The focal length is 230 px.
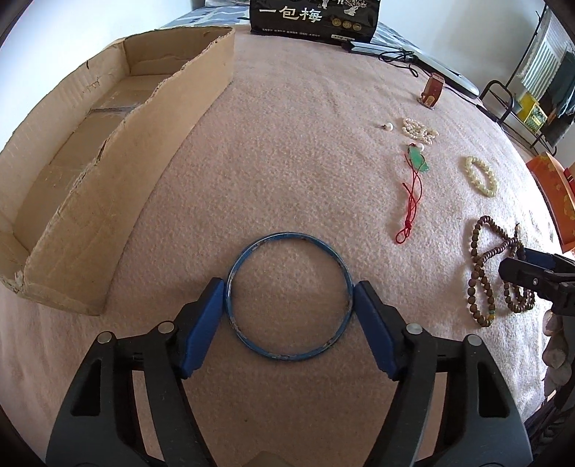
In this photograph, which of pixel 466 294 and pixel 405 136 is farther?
pixel 405 136

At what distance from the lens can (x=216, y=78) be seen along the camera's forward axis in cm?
15.4

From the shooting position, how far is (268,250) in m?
0.124

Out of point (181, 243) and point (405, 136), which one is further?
point (405, 136)

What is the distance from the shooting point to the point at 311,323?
4.34 inches

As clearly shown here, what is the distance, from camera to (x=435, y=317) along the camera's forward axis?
0.379 ft

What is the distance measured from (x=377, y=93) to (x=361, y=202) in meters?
0.186

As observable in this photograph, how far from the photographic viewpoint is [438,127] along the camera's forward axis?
21.9 centimetres

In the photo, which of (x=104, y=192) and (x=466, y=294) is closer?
(x=104, y=192)

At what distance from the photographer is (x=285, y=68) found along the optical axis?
0.225 metres

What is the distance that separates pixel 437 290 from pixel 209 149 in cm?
18.7

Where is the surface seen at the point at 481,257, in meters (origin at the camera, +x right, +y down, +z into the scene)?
(0.163, 0.023, 0.138)

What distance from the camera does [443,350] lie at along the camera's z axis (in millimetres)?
62

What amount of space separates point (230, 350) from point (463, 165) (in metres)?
0.280

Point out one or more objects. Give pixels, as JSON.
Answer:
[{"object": "open cardboard box", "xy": [85, 158]}, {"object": "black bag", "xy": [313, 14]}, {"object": "blue bangle", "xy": [289, 354]}]

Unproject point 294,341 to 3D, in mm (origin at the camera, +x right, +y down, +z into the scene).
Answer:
(3, 54, 105)

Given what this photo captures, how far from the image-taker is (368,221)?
0.139 meters

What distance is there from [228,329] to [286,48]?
0.376 meters
